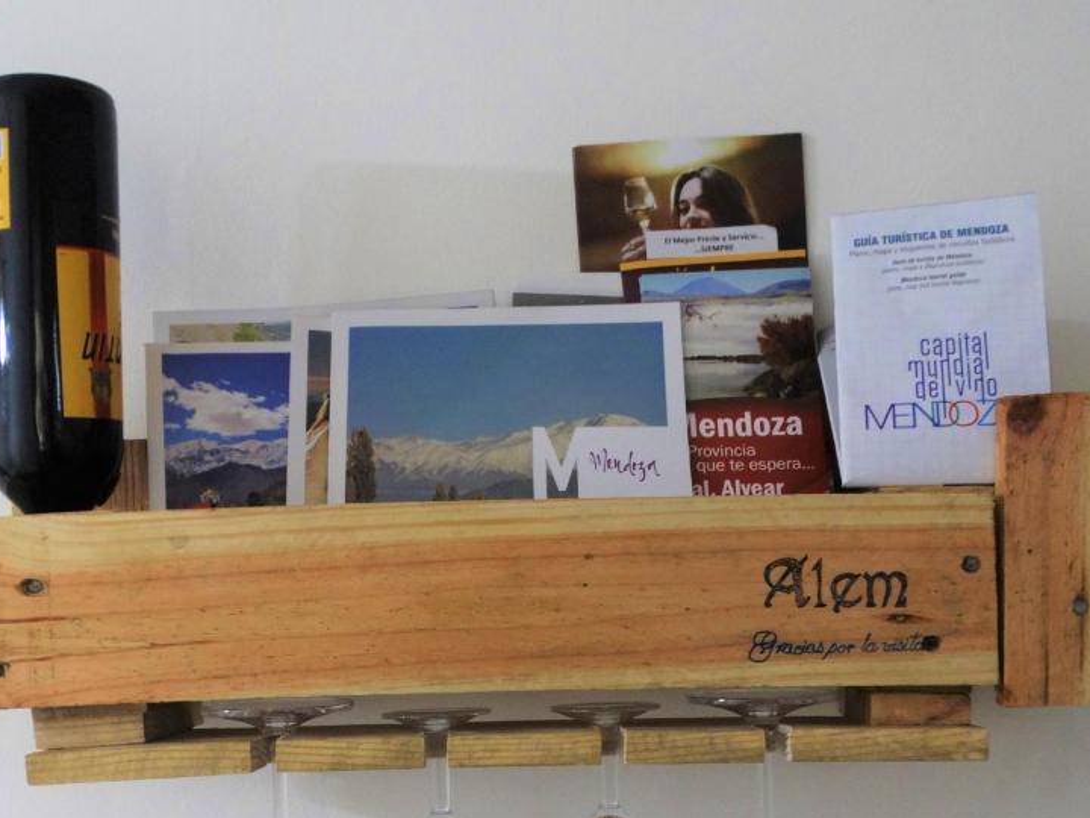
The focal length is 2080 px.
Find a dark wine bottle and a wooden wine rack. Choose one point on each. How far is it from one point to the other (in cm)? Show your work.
Dark wine bottle: at (50, 290), depth ≈ 103.4 cm
Wooden wine rack: at (591, 612), depth ≈ 102.7 cm
Offset in the image plane ≈ 31.2 cm
Depth offset = 103.4 - 102.7 = 0.7 cm
Distance = √(offset in the image plane² + depth offset²) = √(31.2² + 0.7²) = 31.2 cm
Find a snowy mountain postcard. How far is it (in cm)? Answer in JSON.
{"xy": [507, 403], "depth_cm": 111.7}
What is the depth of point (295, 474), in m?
1.115
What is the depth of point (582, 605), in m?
1.026
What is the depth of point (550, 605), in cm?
102.6
